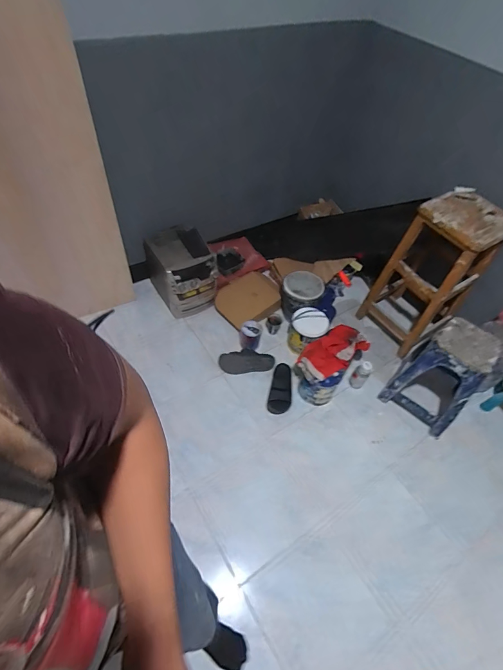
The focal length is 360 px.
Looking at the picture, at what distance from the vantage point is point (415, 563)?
1.426 m

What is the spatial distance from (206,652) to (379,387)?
131.9 cm

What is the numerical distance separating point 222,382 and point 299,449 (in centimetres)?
50.4

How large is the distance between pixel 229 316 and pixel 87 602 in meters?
1.717

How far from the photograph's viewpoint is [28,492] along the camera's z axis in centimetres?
18.9

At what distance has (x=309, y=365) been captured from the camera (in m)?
1.682

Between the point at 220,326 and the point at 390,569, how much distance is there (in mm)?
1355

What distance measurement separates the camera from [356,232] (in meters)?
2.083

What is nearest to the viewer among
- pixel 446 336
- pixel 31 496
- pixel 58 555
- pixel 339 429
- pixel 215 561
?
pixel 31 496

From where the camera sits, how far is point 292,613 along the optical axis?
1302 millimetres

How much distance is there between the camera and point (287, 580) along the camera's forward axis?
135.6cm

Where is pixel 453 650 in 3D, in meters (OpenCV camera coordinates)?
(0.708, 1.105, 1.257)

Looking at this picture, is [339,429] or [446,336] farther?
[339,429]

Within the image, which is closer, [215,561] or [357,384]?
[215,561]

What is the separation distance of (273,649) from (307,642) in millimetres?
127

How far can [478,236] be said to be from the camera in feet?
4.742

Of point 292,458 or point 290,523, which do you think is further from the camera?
point 292,458

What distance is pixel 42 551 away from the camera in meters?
0.202

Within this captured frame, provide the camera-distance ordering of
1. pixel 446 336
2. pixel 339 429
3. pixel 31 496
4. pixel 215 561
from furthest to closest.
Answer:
pixel 339 429 > pixel 446 336 > pixel 215 561 > pixel 31 496

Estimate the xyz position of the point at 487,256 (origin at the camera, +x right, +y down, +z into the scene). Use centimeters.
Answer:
(111.7, -37.2, 169.5)

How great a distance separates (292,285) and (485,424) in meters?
1.206

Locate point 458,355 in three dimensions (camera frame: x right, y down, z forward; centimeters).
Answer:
(83.6, 8.2, 145.1)

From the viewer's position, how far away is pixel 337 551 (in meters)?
1.426
